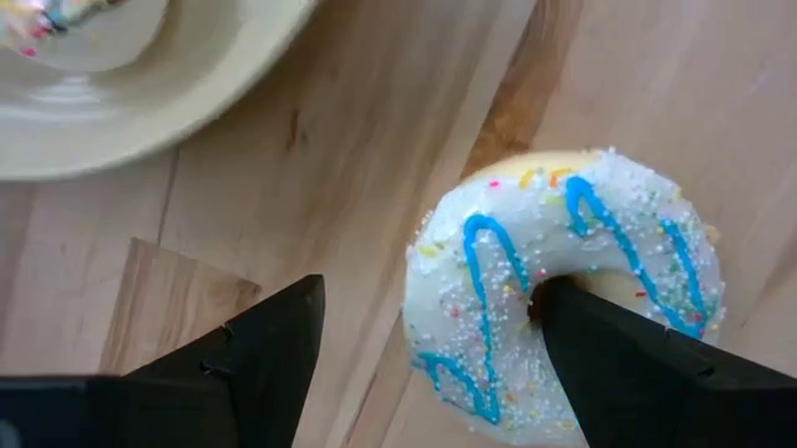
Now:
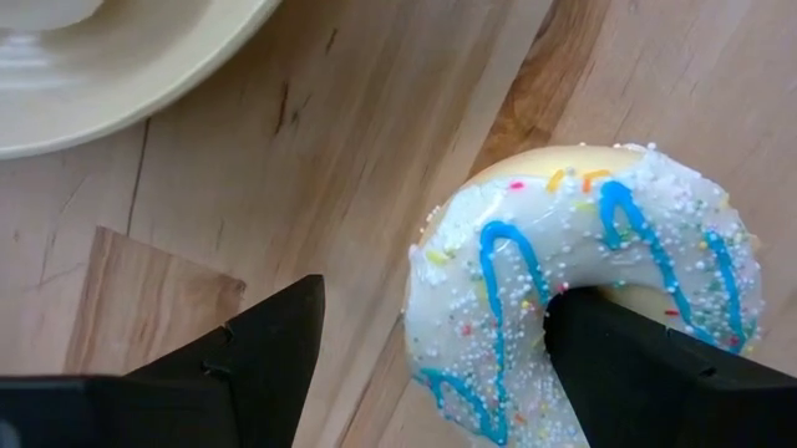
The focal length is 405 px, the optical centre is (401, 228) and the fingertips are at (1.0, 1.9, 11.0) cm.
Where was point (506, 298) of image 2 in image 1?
[488, 283]
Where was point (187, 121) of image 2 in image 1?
[211, 146]
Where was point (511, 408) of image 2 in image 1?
[501, 388]
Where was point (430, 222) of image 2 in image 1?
[424, 224]
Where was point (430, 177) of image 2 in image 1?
[423, 186]
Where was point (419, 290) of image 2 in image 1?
[413, 281]
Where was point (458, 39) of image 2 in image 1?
[442, 69]
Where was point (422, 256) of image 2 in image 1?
[416, 251]
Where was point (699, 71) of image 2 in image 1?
[659, 82]
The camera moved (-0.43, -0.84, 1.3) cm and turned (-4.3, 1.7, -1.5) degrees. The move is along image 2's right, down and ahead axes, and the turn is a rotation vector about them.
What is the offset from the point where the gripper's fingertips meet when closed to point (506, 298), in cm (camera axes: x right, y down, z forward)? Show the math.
Same point in image 1: (488, 283)
Lens distortion: small
Without the rotation = (488, 283) rotated by (4.3, -1.7, 1.5) degrees = (474, 254)
Parallax in y = 254 - 298 = -44 px
Pixels from centre = 254 - 228 = 26 px
Depth = (focal length · move down - pixels from centre · move ahead) / parallax = (405 · (-0.84) - 26 · 1.3) / (-44) = (-340.2 - 33.8) / (-44) = -374 / (-44) = 8.5 cm
Right of the camera = (x - centre x) · depth / focal length = (506 - 401) · 8.5 / 405 = 2.2 cm
Down from the camera = (y - centre y) · depth / focal length = (298 - 228) · 8.5 / 405 = 1.5 cm
Offset = (right, down, depth) - fingertips = (2.2, 1.5, 8.5) - (1.0, 1.9, 11.0) = (1.2, -0.4, -2.5) cm
Between the fingers? maybe
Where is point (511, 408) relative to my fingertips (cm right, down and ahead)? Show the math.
Same point in image 1: (501, 388)
Lens distortion: small
Without the rotation = (501, 388) rotated by (4.3, -1.7, 1.5) degrees = (482, 355)
Parallax in y = 355 - 408 = -53 px
Pixels from centre = 355 - 228 = 127 px
Depth = (focal length · move down - pixels from centre · move ahead) / parallax = (405 · (-0.84) - 127 · 1.3) / (-53) = (-340.2 - 165.1) / (-53) = -505.3 / (-53) = 9.5 cm
Right of the camera = (x - centre x) · depth / focal length = (511 - 401) · 9.5 / 405 = 2.6 cm
Down from the camera = (y - centre y) · depth / focal length = (408 - 228) · 9.5 / 405 = 4.2 cm
Offset = (right, down, depth) - fingertips = (2.6, 4.2, 9.5) - (1.0, 1.9, 11.0) = (1.6, 2.3, -1.5) cm
Between the fingers? maybe
